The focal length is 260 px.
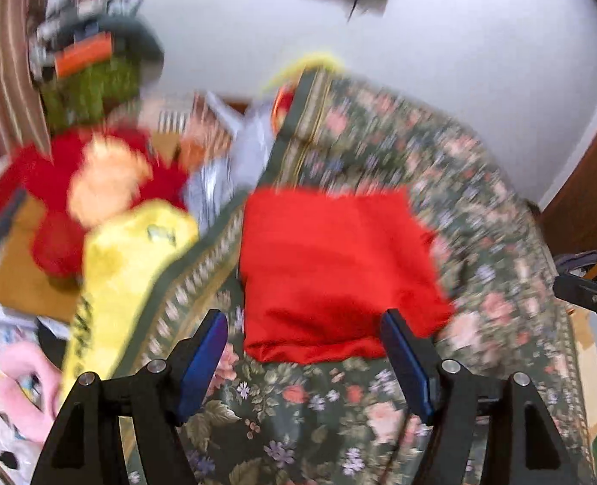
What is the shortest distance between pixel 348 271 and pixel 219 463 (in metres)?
0.215

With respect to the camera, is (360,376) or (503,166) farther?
(503,166)

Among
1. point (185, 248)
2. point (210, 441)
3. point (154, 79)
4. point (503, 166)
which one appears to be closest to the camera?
point (210, 441)

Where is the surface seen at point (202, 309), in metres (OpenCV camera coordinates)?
(-0.087, 0.060, 0.220)

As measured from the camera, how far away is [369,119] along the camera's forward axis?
48.2 centimetres

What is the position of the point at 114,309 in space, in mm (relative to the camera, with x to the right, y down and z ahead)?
(-192, 69, 218)

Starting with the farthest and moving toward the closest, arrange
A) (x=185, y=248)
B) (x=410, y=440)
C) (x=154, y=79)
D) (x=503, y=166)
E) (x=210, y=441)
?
1. (x=503, y=166)
2. (x=154, y=79)
3. (x=185, y=248)
4. (x=410, y=440)
5. (x=210, y=441)

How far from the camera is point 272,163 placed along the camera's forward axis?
42.1 cm

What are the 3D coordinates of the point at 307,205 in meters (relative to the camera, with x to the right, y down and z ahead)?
(0.011, -0.047, 0.327)

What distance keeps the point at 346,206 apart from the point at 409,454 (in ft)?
1.022

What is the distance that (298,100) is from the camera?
46.1 cm

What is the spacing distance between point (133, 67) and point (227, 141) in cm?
96.4

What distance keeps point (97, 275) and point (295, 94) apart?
1.523ft

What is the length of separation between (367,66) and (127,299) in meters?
1.389

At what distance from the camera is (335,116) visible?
451 millimetres

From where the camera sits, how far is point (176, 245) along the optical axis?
0.287 metres

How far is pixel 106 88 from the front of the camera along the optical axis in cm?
81.4

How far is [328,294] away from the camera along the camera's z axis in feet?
0.751

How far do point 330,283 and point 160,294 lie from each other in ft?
0.523

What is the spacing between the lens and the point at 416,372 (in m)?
0.071

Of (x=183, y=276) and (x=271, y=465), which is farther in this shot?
(x=183, y=276)

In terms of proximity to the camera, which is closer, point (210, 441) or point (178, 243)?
point (210, 441)

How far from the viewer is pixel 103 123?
0.659 meters
